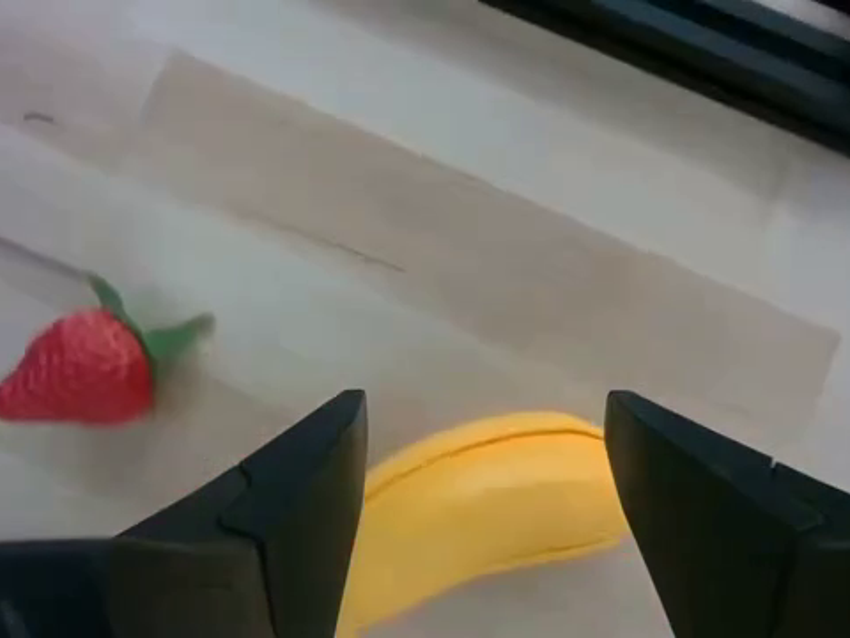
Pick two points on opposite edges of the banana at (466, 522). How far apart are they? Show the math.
Physical size: about 3.7 cm
Edges: (436, 434), (484, 573)
Size in the image = sqrt((484 - 436)^2 + (573 - 434)^2) = 147 px
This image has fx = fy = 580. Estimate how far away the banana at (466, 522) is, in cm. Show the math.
Depth = focal length * physical size / size in the image = 580 * 3.7 / 147 = 14.6 cm
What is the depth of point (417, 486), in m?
0.145
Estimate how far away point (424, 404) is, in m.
0.174
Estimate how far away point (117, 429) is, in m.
0.172
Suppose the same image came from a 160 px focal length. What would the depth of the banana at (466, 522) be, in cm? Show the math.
Depth = focal length * physical size / size in the image = 160 * 3.7 / 147 = 4.0 cm
